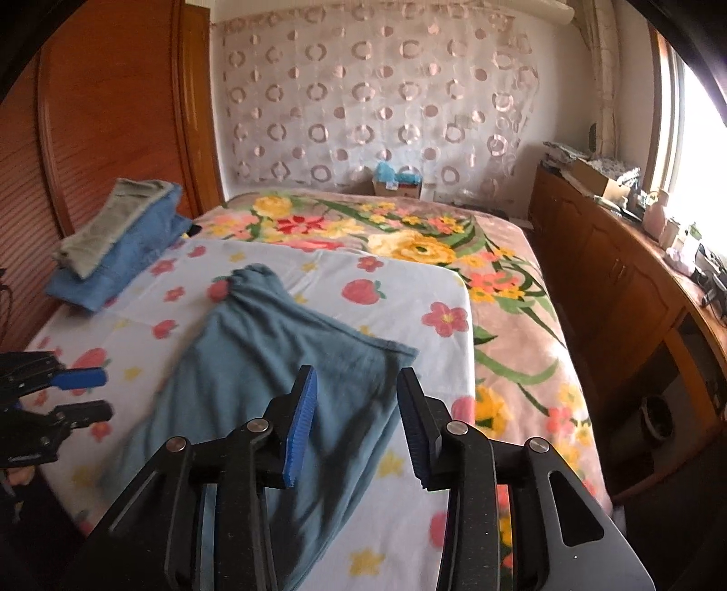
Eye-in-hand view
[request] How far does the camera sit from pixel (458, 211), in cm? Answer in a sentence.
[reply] The depth of pixel (458, 211) is 126.0 cm.
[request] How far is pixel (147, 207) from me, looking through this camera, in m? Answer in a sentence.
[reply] From the viewpoint of this photo, pixel (147, 207) is 0.347 m away.
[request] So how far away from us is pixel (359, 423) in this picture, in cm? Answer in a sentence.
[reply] Pixel (359, 423) appears at a camera distance of 20.7 cm.
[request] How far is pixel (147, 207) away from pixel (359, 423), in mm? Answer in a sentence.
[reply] Pixel (147, 207) and pixel (359, 423) are 449 mm apart.
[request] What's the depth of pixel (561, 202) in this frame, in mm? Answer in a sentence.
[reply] Measured from the camera, pixel (561, 202) is 1278 mm away.
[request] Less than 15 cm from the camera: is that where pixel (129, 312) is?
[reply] no
